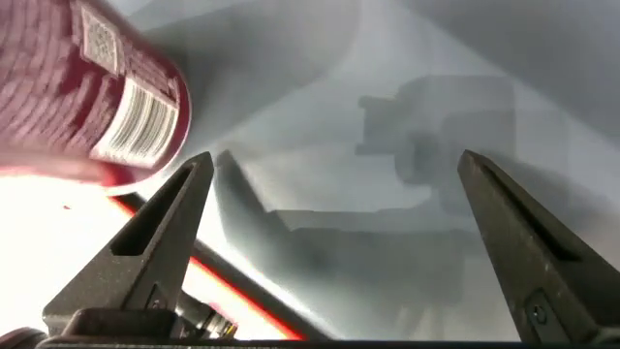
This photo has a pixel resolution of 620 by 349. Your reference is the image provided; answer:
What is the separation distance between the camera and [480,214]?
0.11 meters

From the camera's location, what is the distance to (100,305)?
6.7cm

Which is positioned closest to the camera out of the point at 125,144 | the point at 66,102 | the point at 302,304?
the point at 66,102

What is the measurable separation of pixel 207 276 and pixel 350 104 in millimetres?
98

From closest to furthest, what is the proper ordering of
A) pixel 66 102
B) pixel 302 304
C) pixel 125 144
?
pixel 66 102 < pixel 125 144 < pixel 302 304

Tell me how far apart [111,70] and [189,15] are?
0.08 metres

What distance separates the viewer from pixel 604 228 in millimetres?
141

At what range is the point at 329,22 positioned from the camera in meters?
0.15

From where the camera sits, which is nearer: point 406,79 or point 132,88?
point 132,88

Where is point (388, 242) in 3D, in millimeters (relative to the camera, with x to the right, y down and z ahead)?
(34, 28, 139)

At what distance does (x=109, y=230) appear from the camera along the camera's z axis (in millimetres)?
146

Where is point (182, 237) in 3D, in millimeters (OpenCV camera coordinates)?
(-40, 19, 101)

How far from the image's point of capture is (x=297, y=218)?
13.9cm

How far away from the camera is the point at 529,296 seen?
0.09 m

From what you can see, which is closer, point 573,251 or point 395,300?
point 573,251

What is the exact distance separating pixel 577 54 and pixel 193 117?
0.591 feet

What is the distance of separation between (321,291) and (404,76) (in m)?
0.10

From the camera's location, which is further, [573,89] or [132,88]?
[573,89]

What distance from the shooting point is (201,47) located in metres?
0.15

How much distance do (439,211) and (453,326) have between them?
1.90 inches

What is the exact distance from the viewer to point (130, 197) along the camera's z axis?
0.477 feet

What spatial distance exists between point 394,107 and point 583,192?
0.301 feet

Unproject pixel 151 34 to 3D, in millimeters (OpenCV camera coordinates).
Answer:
(-76, -70, 152)
